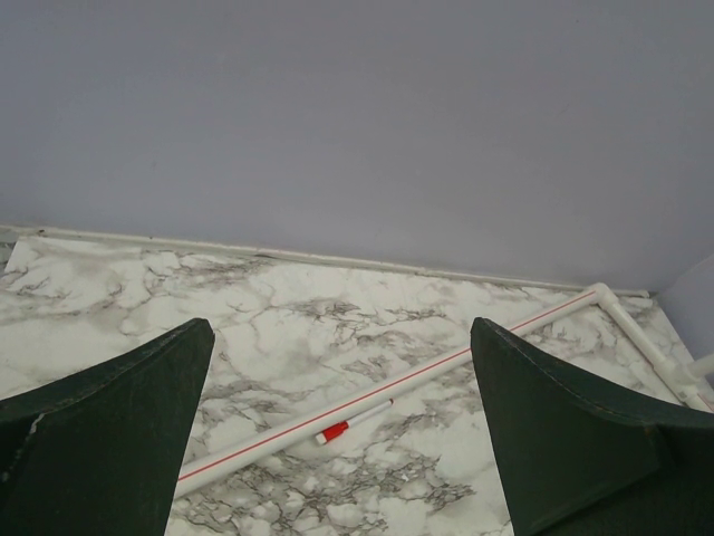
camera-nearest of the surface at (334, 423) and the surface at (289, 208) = surface at (334, 423)
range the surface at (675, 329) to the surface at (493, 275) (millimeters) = 424
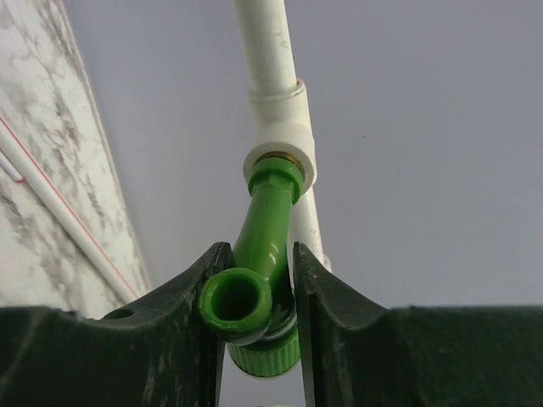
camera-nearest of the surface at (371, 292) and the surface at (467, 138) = surface at (467, 138)
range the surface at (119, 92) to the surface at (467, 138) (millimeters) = 648
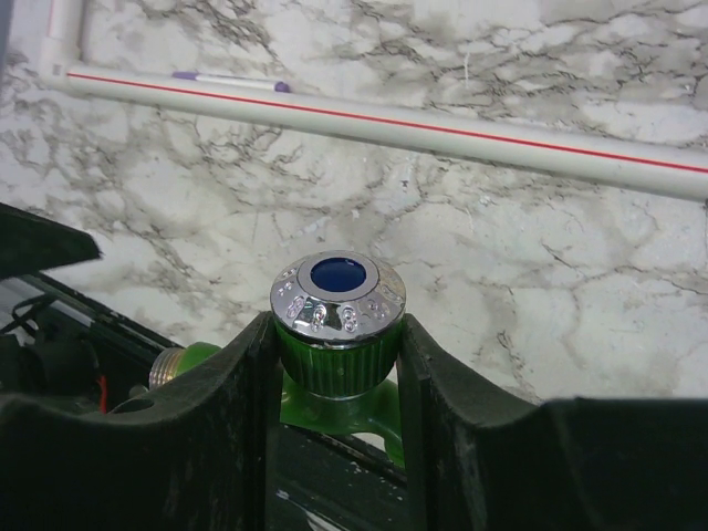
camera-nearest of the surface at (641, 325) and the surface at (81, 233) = surface at (81, 233)
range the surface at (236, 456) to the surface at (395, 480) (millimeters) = 311
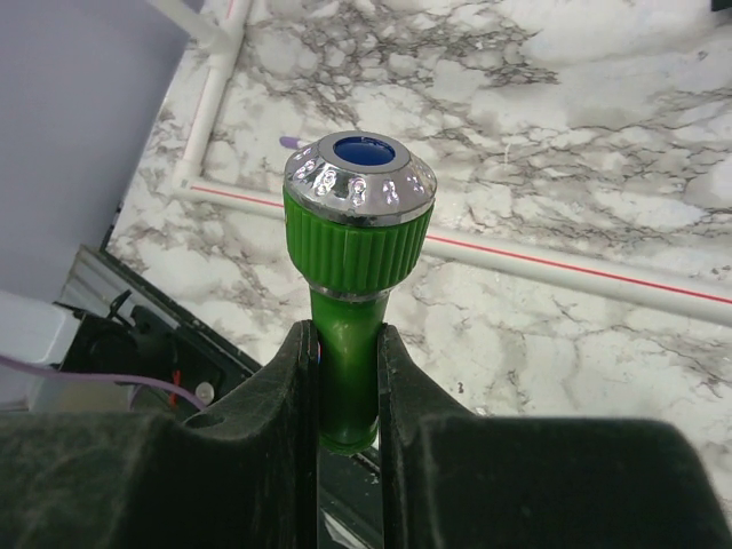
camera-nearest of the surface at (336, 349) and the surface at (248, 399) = surface at (248, 399)
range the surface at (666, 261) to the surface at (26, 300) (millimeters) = 556
